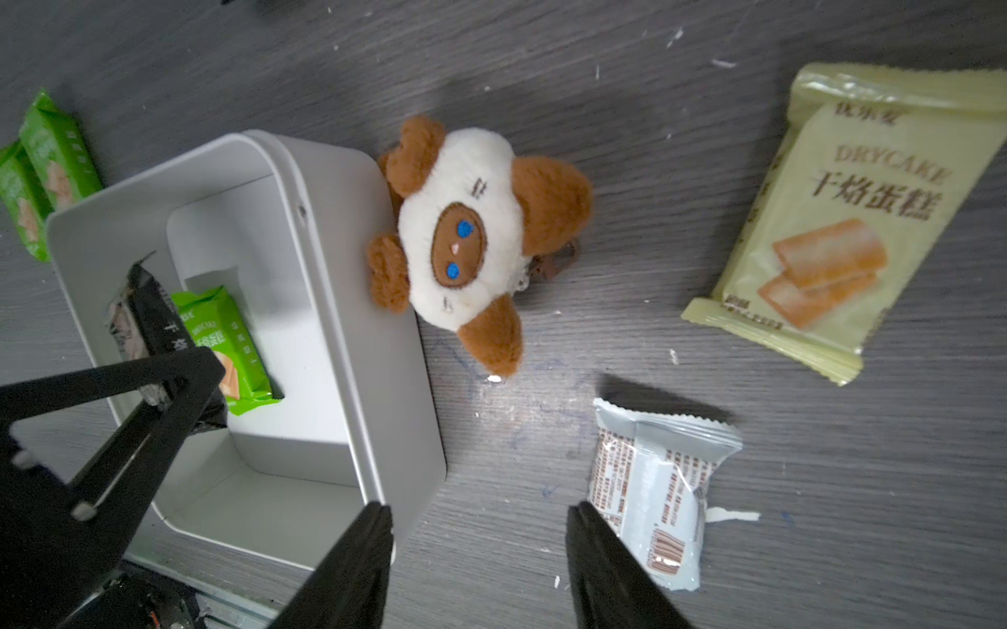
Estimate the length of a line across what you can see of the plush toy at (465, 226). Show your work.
True size ≈ 6.9 cm
Edges: (422, 317), (506, 141)
Size in pixels = √((506 - 422)² + (317 - 141)²) = 195 px
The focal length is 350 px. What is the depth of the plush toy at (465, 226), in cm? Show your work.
Depth = focal length · true size / size in pixels = 350 · 6.9 / 195 = 12.4 cm
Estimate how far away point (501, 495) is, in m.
0.199
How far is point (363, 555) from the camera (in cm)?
7.9
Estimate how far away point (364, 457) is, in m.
0.140
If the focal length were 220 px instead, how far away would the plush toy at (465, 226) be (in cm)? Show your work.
Depth = focal length · true size / size in pixels = 220 · 6.9 / 195 = 7.8 cm
